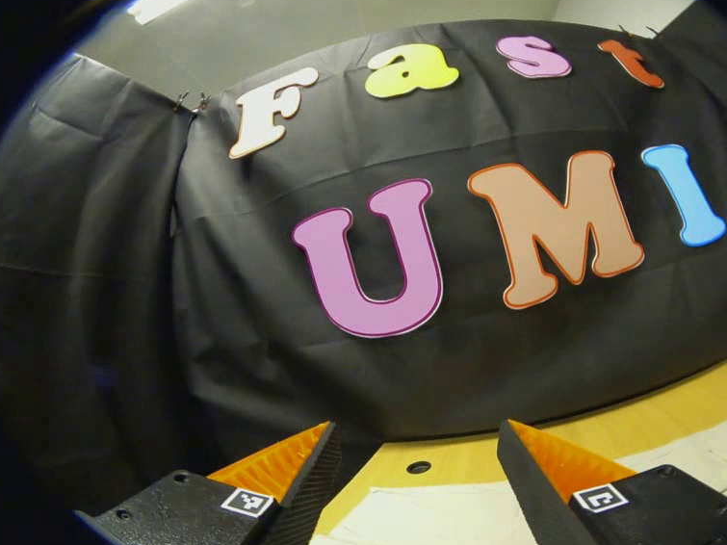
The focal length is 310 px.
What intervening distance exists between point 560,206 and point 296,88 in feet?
2.463

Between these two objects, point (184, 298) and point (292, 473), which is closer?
point (292, 473)

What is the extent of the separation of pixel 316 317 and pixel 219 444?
1.717ft

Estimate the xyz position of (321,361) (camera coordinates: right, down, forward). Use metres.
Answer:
(-0.095, 0.211, 0.626)

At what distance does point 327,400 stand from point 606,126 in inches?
37.84

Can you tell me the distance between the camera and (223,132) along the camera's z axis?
2.502 feet

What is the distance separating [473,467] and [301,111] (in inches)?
38.56

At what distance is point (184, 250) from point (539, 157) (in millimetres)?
886

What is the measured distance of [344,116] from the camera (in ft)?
2.086

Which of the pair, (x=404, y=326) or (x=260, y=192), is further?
(x=260, y=192)

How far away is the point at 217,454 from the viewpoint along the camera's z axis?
651 millimetres

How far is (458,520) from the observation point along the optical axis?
0.296 meters

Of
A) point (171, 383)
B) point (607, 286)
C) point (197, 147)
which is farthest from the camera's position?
point (197, 147)

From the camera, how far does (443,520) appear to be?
1.005 ft

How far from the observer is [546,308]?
1.613 feet

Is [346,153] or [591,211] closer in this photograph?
[591,211]

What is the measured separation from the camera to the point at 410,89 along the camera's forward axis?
59.4 centimetres

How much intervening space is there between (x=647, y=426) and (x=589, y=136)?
2.263 feet

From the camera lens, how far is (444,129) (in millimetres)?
563

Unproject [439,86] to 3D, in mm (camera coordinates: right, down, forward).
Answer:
(148, -491, 573)

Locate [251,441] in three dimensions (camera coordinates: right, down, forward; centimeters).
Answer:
(-31.2, 47.8, 64.9)

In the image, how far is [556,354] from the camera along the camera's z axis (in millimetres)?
488

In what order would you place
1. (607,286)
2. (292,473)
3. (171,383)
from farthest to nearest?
(171,383)
(607,286)
(292,473)
